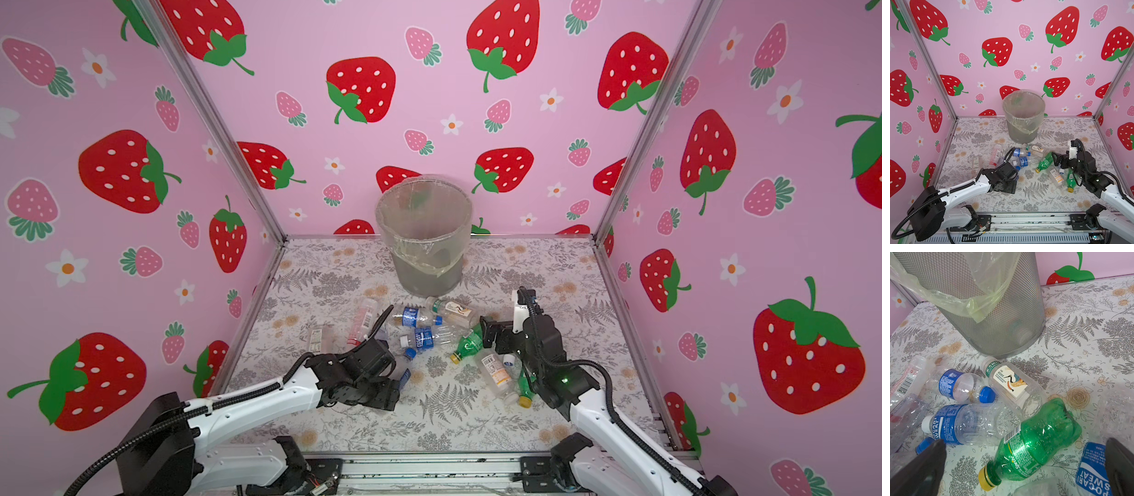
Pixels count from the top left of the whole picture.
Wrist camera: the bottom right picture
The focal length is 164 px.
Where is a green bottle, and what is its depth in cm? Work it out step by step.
Location: (1047, 425)
Edges: (986, 480), (1070, 413)
Size in pixels = √((1070 − 986)² + (480 − 413)²) = 107 px
True size ≈ 14.8 cm
Depth = focal length × true size / size in pixels = 164 × 14.8 / 107 = 22.7 cm
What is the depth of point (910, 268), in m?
0.225
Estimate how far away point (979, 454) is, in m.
0.286
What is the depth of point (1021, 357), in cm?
38.6
